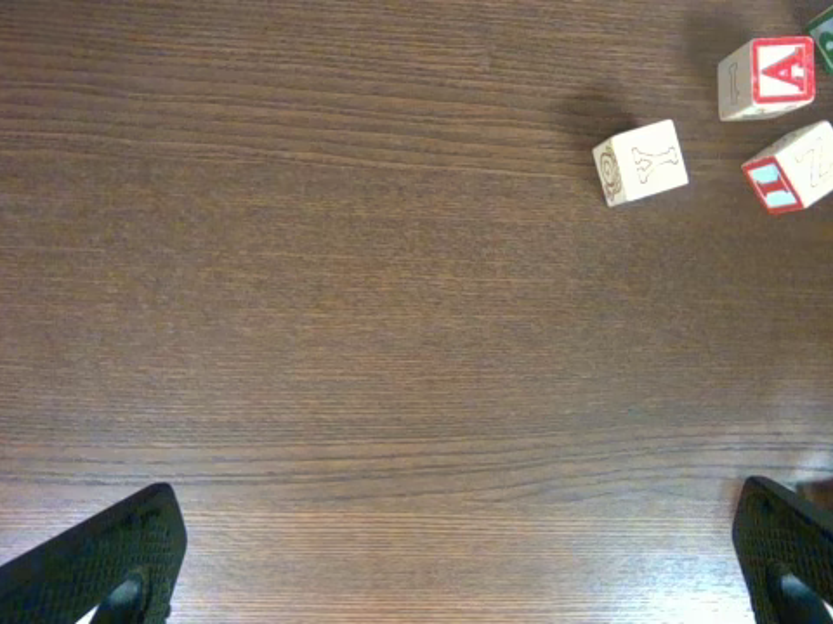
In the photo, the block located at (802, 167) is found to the right of the gripper.
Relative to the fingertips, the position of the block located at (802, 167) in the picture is higher.
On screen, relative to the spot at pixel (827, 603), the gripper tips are higher.
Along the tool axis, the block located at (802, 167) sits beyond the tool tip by 19.5 cm.
